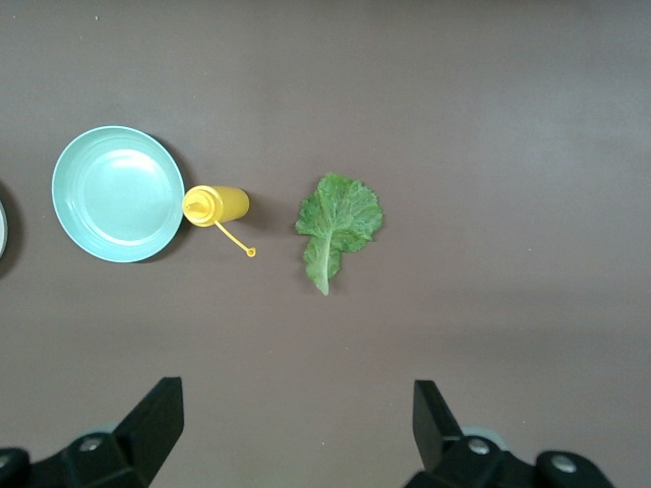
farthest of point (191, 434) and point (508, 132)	Point (191, 434)
